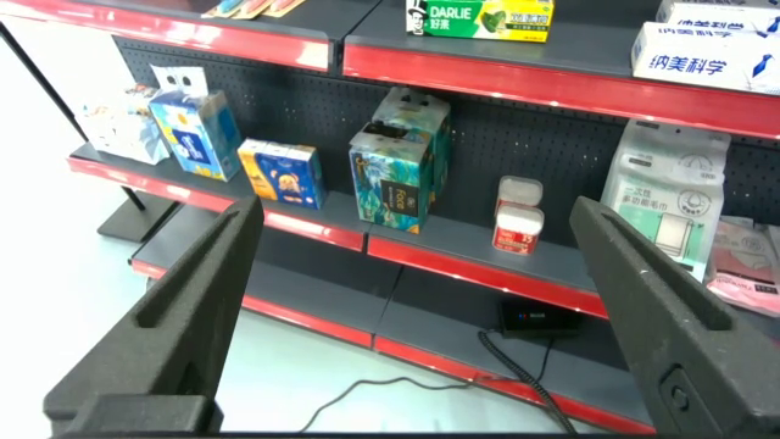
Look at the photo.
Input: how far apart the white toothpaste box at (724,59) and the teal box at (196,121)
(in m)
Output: My estimate is 0.838 meters.
